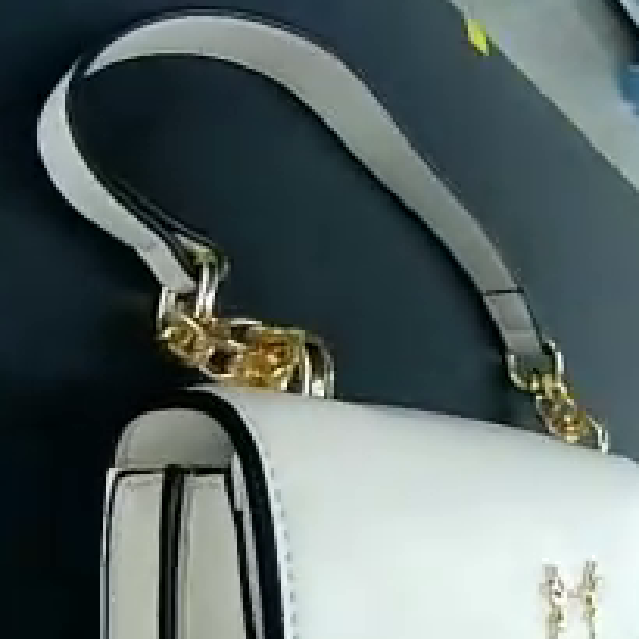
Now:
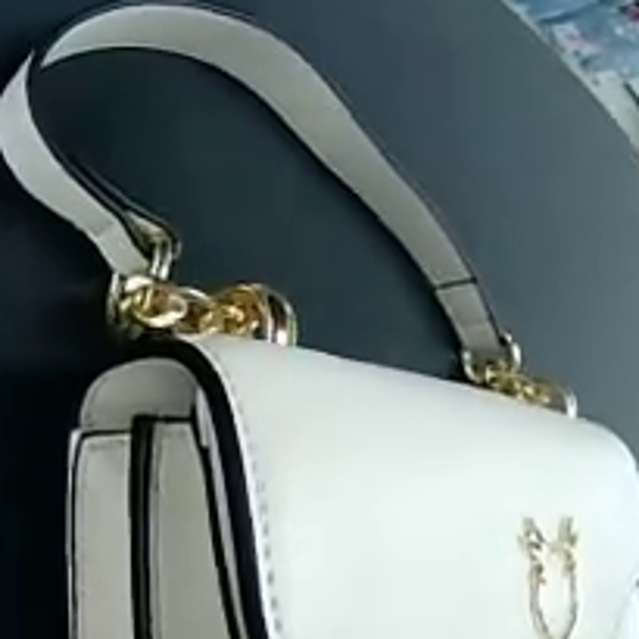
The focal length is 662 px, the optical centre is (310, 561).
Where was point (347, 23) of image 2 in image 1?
[603, 314]
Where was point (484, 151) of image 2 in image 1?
out of view
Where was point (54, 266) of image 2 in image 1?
moved
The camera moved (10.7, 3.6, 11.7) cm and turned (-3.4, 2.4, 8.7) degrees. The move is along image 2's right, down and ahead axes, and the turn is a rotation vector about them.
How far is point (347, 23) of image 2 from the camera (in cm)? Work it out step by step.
Same point in image 1: (603, 314)
Lens distortion: too large to triangulate
Estimated depth ≈ 19.3 cm
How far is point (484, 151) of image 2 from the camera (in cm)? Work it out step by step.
Same point in image 1: out of view, so can't triangulate
Estimated depth ≈ 26.5 cm
